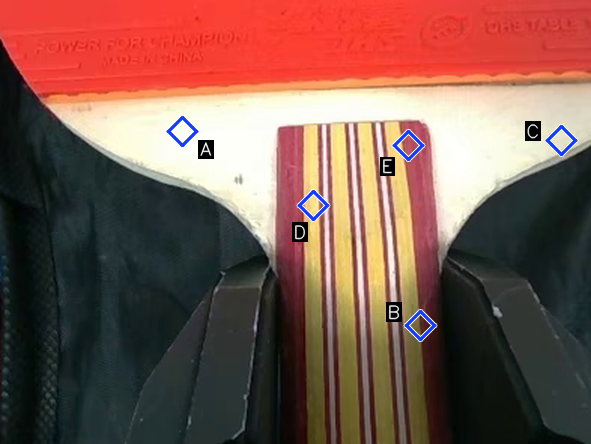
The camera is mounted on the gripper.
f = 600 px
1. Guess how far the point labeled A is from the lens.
approx. 101 millimetres
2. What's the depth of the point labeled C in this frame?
approx. 97 millimetres
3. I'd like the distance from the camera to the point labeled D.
approx. 90 millimetres
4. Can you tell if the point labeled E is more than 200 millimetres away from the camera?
no
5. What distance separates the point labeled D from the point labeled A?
approx. 28 millimetres
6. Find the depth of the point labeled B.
approx. 84 millimetres
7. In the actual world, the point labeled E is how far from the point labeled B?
approx. 29 millimetres
